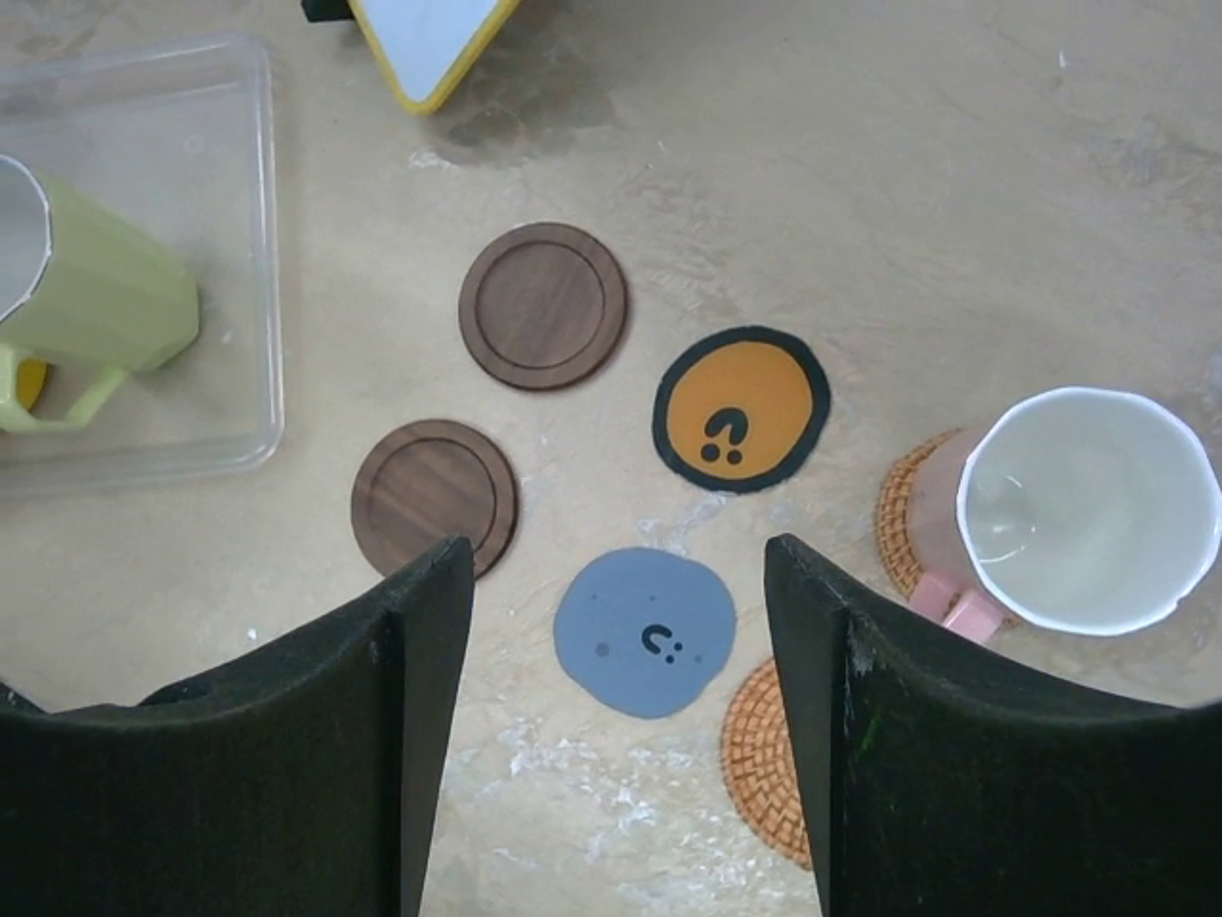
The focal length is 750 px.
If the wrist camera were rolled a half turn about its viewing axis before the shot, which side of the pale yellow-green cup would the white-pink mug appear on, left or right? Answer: Left.
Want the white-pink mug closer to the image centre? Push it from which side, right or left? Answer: Right.
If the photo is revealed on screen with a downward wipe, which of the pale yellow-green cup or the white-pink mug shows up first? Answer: The pale yellow-green cup.
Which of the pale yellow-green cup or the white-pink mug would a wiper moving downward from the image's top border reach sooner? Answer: The pale yellow-green cup.
